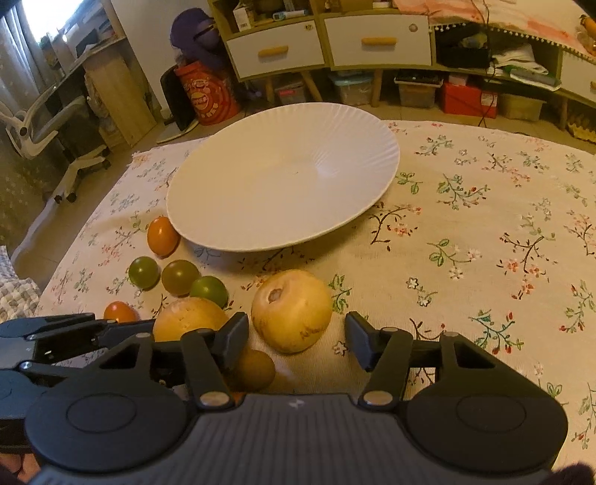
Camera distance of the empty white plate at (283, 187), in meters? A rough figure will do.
0.26 m
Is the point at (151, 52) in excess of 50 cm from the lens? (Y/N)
Y
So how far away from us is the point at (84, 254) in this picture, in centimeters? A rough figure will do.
29 cm
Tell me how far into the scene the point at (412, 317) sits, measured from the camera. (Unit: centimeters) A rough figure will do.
15 cm
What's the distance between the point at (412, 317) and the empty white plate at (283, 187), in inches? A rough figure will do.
7 in
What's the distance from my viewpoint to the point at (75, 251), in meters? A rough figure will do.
0.30 m
